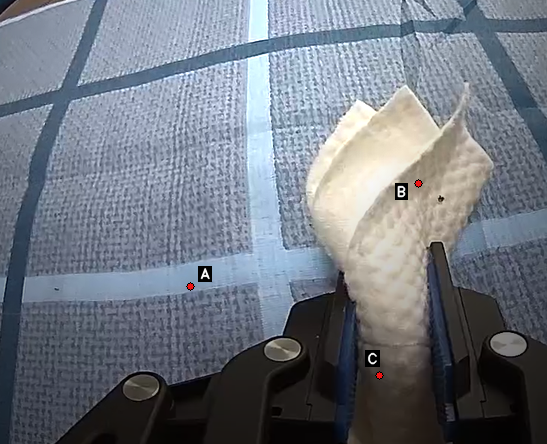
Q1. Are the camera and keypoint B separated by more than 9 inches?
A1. no

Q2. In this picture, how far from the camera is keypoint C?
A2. ~3.7 inches

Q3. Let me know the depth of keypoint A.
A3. ~5.7 inches

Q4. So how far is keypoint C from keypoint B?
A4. ~1.7 inches

